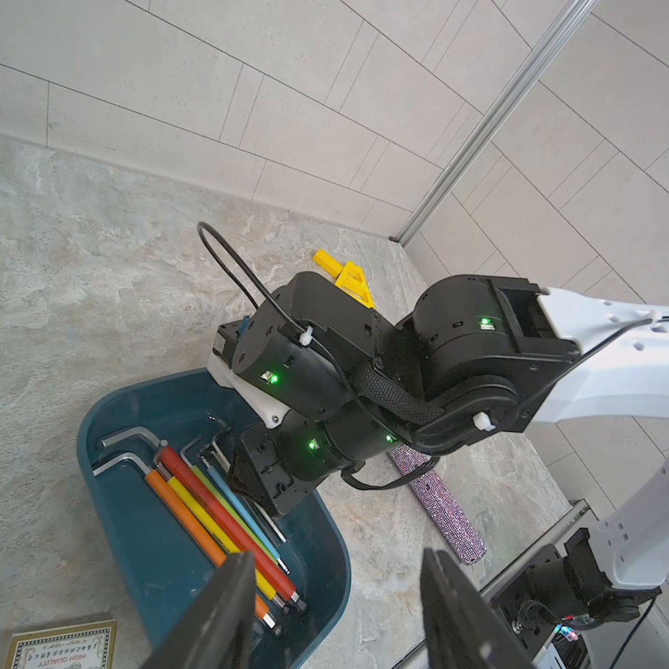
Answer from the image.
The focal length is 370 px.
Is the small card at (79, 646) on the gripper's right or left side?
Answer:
Left!
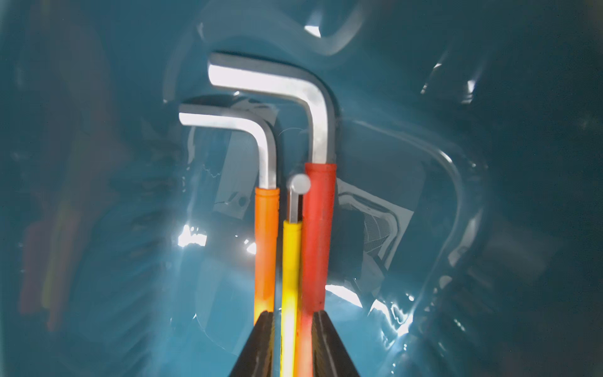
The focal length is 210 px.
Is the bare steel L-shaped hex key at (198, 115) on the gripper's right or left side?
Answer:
Left!
